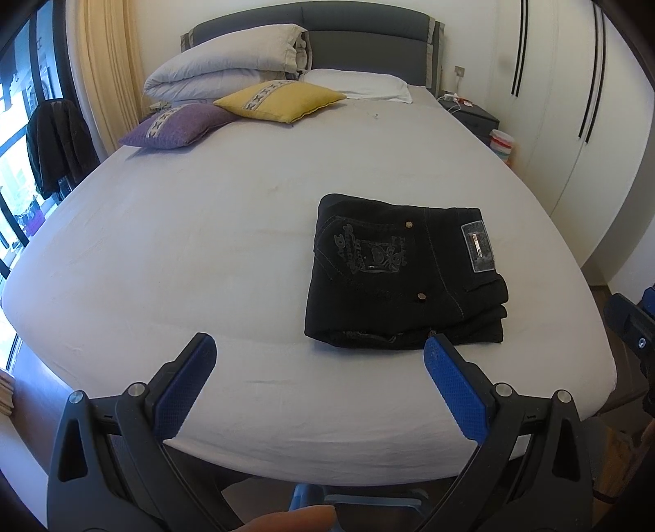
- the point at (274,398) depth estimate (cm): 33.3
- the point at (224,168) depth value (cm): 84.0
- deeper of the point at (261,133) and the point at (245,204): point at (261,133)
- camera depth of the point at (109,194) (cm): 82.3
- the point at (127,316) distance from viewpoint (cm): 42.1
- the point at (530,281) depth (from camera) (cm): 46.3
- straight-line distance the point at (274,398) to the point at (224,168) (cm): 80.8
